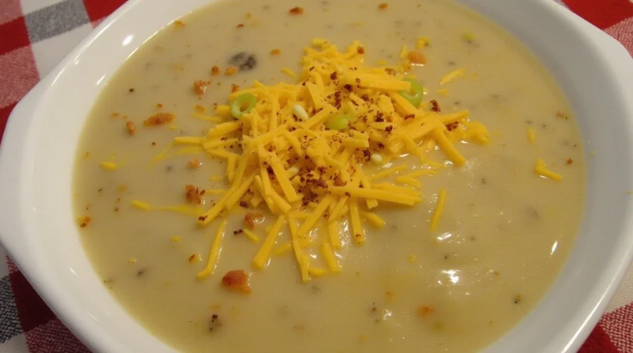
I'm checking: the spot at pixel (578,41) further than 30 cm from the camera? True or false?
False
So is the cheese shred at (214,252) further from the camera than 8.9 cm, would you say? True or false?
True
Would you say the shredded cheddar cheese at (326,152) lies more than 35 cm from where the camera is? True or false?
False
